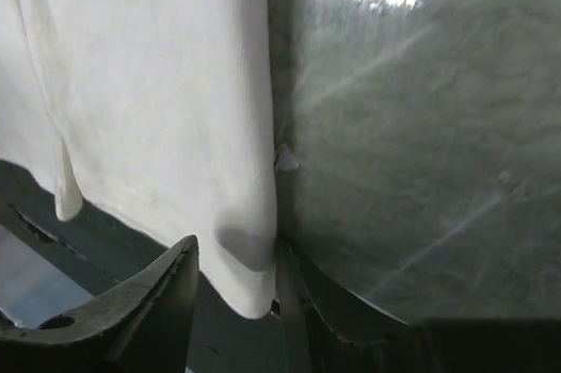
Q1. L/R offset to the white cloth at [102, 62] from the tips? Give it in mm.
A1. 50 mm to the left, approximately.

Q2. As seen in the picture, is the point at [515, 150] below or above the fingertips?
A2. In the picture, the point at [515, 150] is above the fingertips.

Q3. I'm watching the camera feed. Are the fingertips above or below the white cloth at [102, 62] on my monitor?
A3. In the photo, the fingertips are below the white cloth at [102, 62].

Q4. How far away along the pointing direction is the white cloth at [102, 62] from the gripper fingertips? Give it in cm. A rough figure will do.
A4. Around 5 cm to go.

